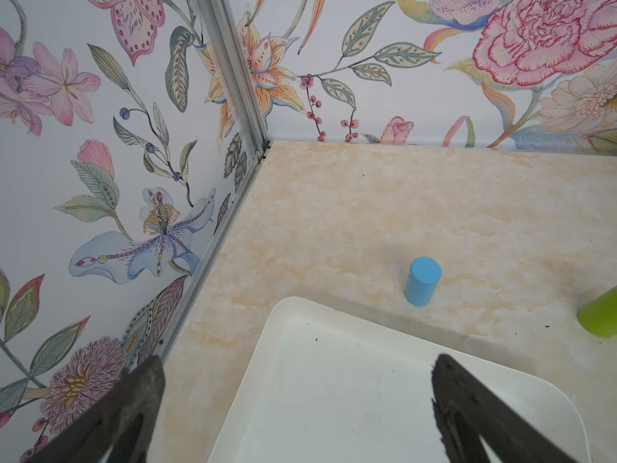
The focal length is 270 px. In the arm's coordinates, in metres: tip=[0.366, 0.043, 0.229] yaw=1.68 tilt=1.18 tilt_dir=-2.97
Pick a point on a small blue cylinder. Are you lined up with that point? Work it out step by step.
Small blue cylinder: at (424, 270)
Going straight down, the gripper lands at: (336, 430)
Error right in the picture ≈ 0.105 m
Error up in the picture ≈ 0.119 m
Picture right, in the arm's axes = (cos(yaw), sin(yaw)) = (cos(1.68), sin(1.68)) = (-0.109, 0.994)
Picture up, in the arm's axes = (-sin(yaw), cos(yaw)) = (-0.994, -0.109)
Move = error right · picture right + error up · picture up = 0.105 · (-0.109, 0.994) + 0.119 · (-0.994, -0.109) = (-0.130, 0.091) m
New position = tip + move = (0.366, 0.043) + (-0.130, 0.091) = (0.236, 0.134) m
Distance to move = √((-0.130)² + 0.091²) = 0.159 m
Lined up (within 0.02 m)? 0.159 ≥ 0.02, so no
